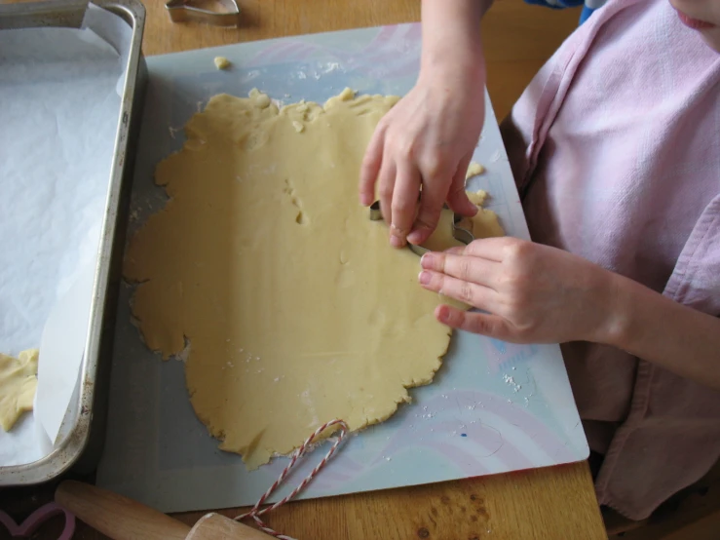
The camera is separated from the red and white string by 48.4cm.
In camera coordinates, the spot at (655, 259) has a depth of 54.4cm.
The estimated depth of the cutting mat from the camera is 50.6cm.
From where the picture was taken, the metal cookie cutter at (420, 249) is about 54.9cm away.
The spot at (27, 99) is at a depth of 65.6cm.
